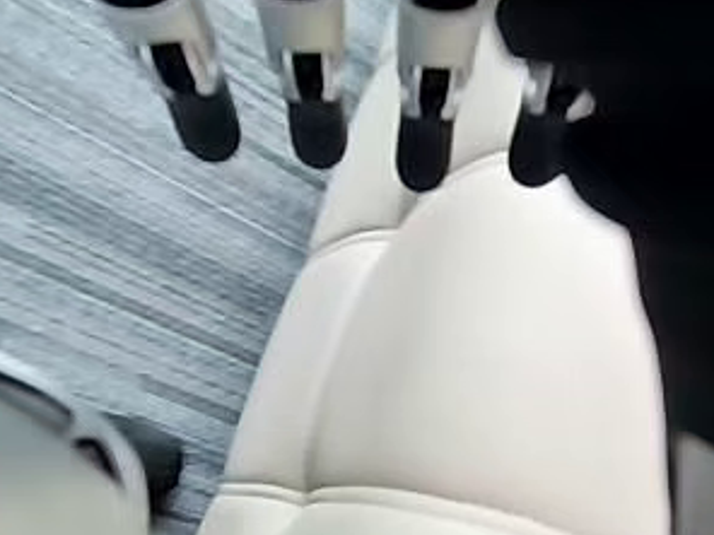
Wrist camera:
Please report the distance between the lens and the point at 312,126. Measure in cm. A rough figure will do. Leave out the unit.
18
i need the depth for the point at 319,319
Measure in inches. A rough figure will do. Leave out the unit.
18
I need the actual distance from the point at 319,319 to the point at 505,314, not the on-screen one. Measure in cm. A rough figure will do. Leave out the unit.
19
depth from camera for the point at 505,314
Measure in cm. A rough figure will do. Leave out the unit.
30
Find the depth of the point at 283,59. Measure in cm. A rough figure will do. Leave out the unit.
16
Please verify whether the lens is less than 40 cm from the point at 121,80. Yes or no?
no
